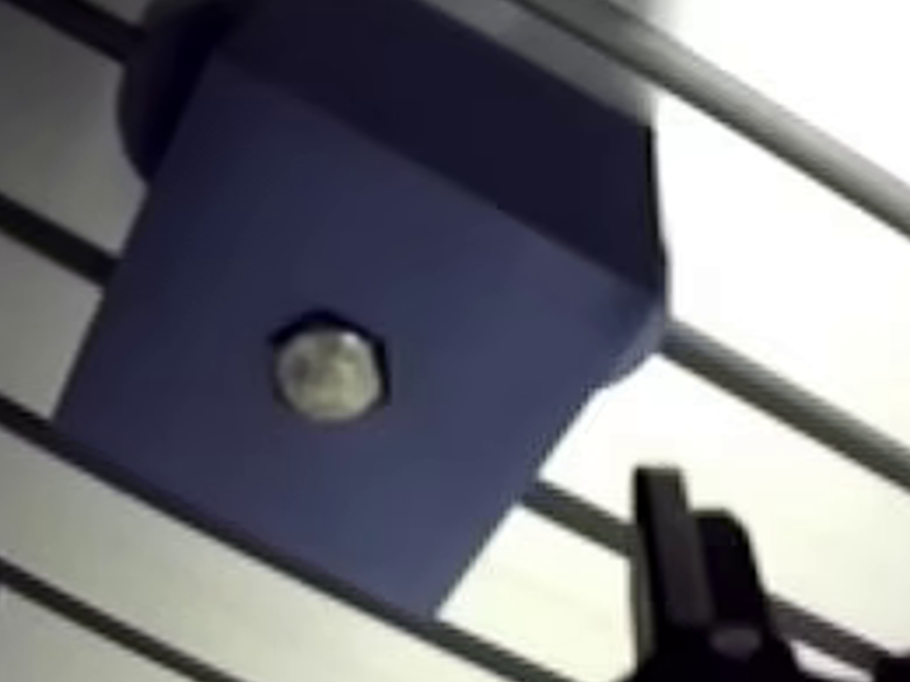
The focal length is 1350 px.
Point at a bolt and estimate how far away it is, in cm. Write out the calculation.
Position in the image: (327, 354)
Edge pixels: (274, 370), (383, 370)
Size in the image = 383 - 274 = 109 px
Physical size ~ 1.7 cm
Depth = focal length * physical size / size in the image = 1350 * 1.7 / 109 = 21.1 cm
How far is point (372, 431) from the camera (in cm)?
21.1
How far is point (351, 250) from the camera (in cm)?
19.5
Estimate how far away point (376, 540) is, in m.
0.221
